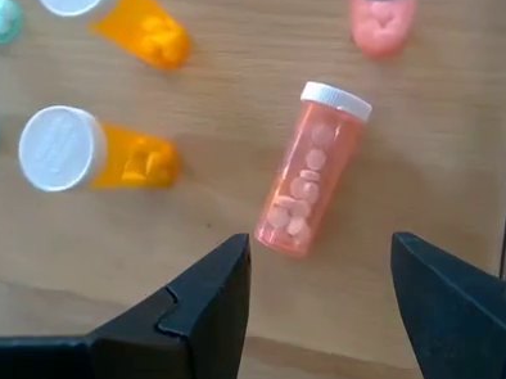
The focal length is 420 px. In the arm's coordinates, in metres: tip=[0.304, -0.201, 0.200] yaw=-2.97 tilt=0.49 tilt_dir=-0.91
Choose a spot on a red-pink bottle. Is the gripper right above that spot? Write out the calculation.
Red-pink bottle: at (310, 171)
Spot straight below the gripper: (351, 233)
Offset right in the picture ~ -0.015 m
Offset up in the picture ~ 0.025 m
Picture right, in the arm's axes = (cos(yaw), sin(yaw)) = (cos(-2.97), sin(-2.97)) = (-0.985, -0.171)
Picture up, in the arm's axes = (-sin(yaw), cos(yaw)) = (0.171, -0.985)
Move = offset right * picture right + offset up * picture up = -0.015 * (-0.985, -0.171) + 0.025 * (0.171, -0.985) = (0.019, -0.022) m
New position = tip + move = (0.304, -0.201) + (0.019, -0.022) = (0.323, -0.223) m
Length of the move = sqrt(0.019**2 + (-0.022)**2) = 0.029 m
Lined up (within 0.02 m)? 0.029 >= 0.02, so no
